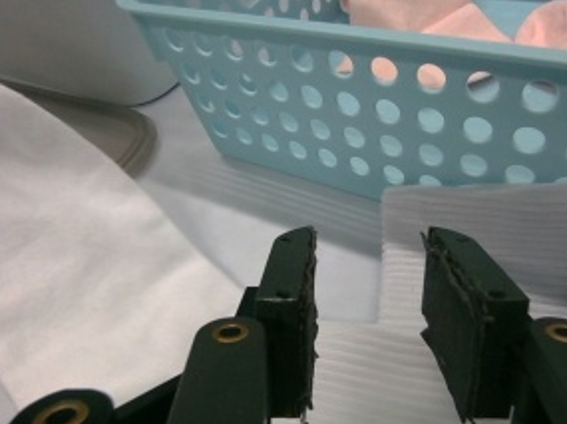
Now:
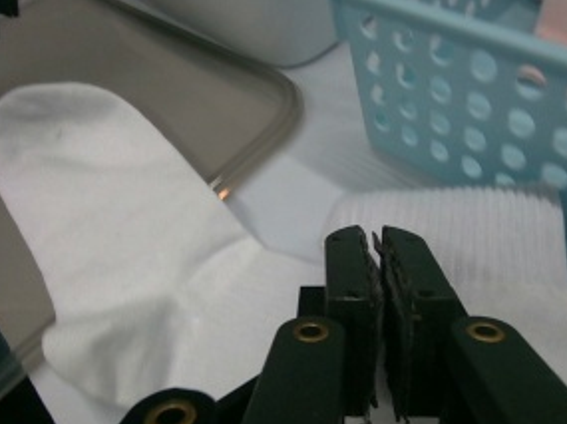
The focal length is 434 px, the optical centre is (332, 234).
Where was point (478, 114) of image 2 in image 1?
[285, 98]
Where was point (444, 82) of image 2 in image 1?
[251, 77]
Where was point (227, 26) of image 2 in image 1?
[71, 74]
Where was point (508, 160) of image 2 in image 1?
[322, 134]
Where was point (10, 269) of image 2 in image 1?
out of view
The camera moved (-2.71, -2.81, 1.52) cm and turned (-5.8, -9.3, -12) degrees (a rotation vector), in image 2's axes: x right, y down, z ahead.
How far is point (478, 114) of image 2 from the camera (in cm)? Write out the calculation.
Same point in image 1: (285, 98)
Lens distortion: small
With the camera's turn undone = (285, 98) rotated by (5.8, 9.3, 12) degrees = (390, 48)
Shift in x = 390 − 478 = -88 px
Pixels from centre = 390 − 332 = 58 px
Depth = (focal length × move right − pixels from centre × move ahead) ÷ shift = (434 × (-2.71) − 58 × 1.52) ÷ (-88) = (-1176.14 − 88.16) ÷ (-88) = -1264.3 ÷ (-88) = 14.4 cm
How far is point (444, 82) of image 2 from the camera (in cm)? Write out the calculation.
Same point in image 1: (251, 77)
Lens distortion: small
With the camera's turn undone = (251, 77) rotated by (5.8, 9.3, 12) degrees = (360, 21)
Shift in x = 360 − 444 = -84 px
Pixels from centre = 360 − 332 = 28 px
Depth = (focal length × move right − pixels from centre × move ahead) ÷ shift = (434 × (-2.71) − 28 × 1.52) ÷ (-84) = (-1176.14 − 42.56) ÷ (-84) = -1218.7 ÷ (-84) = 14.5 cm
